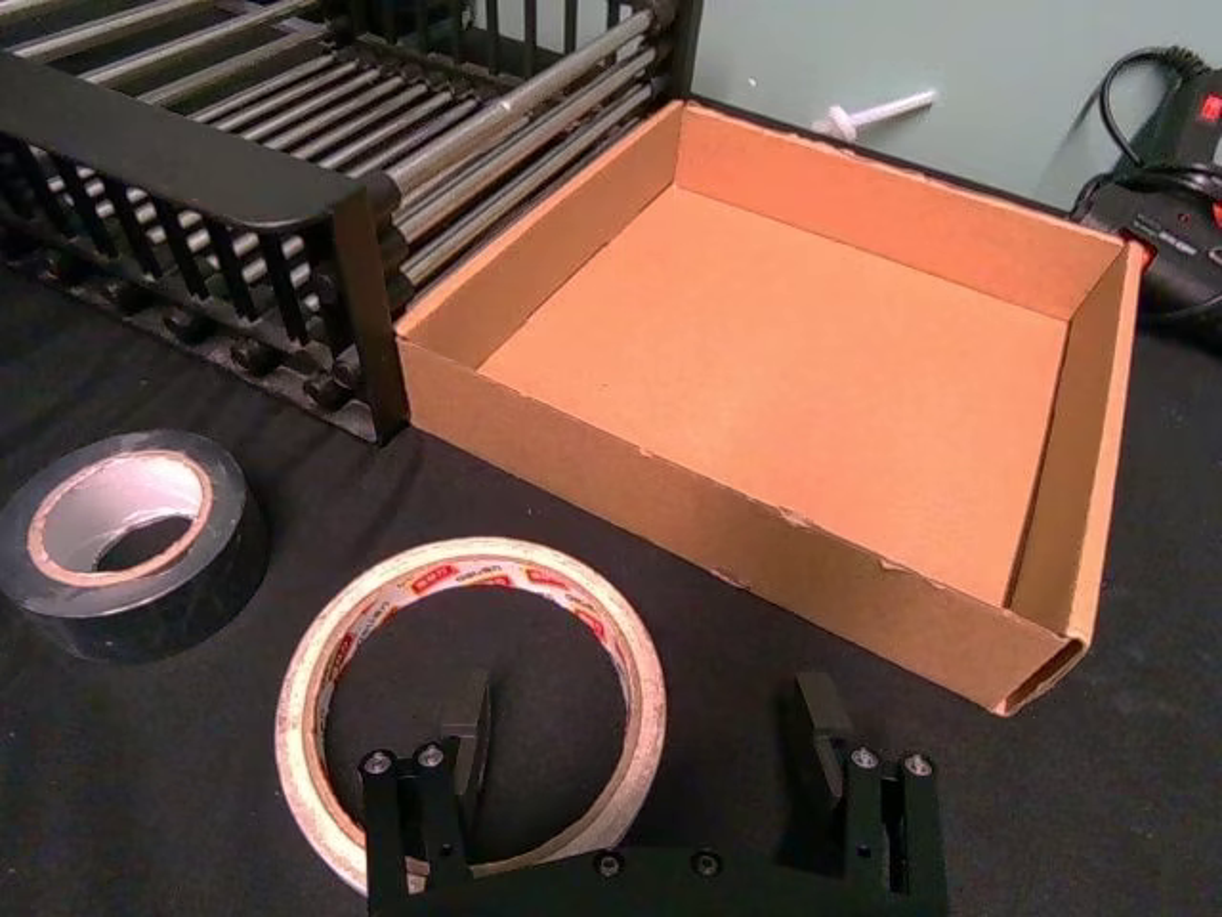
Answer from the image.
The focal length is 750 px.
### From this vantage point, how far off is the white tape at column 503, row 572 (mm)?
210

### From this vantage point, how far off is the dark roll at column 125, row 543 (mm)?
213

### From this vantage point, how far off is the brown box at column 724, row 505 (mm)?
196

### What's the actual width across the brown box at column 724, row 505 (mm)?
203

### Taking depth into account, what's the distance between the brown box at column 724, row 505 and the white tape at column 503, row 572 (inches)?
2.5

